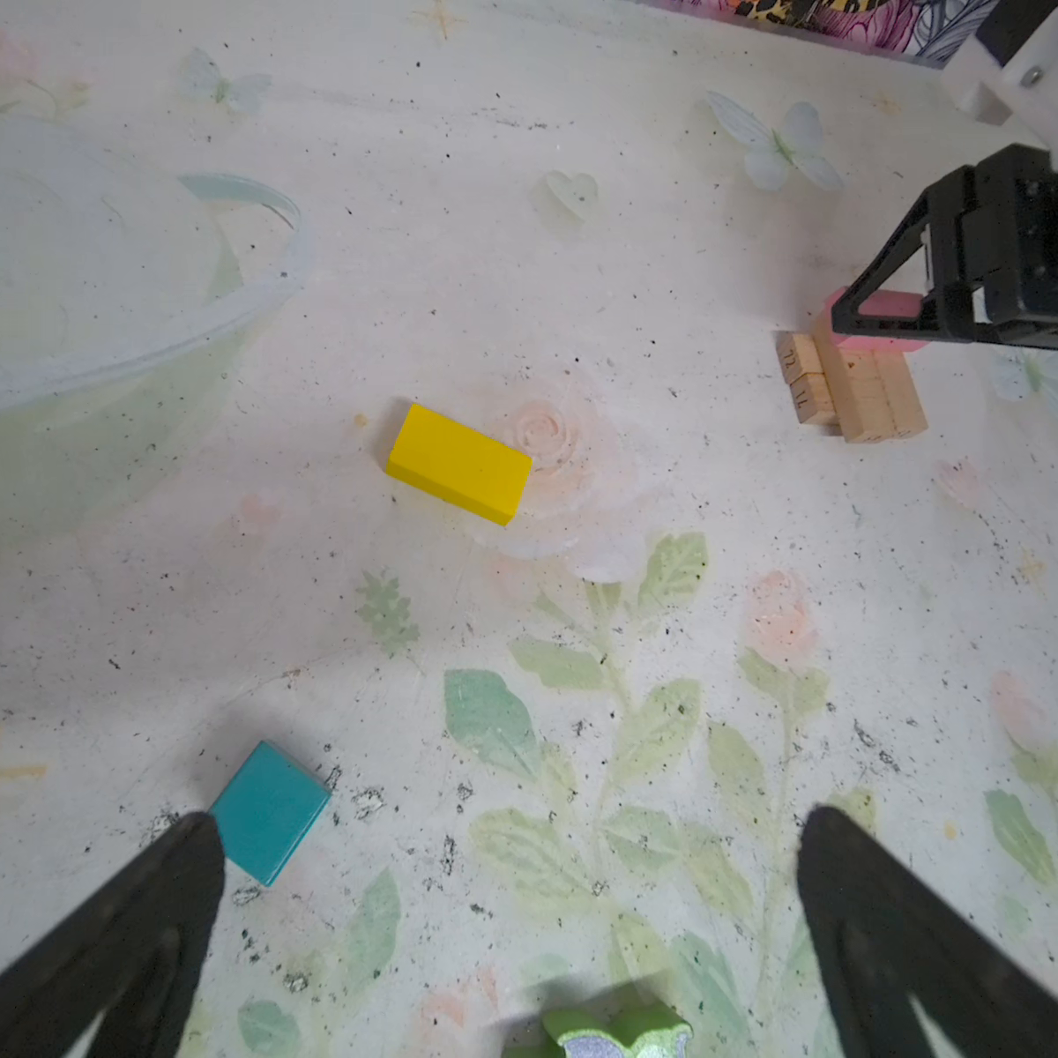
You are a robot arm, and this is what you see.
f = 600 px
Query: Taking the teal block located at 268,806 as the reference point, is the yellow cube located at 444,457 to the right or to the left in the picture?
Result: right
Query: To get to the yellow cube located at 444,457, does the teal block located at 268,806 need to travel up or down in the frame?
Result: up
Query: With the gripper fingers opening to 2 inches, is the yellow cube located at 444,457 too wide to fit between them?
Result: no
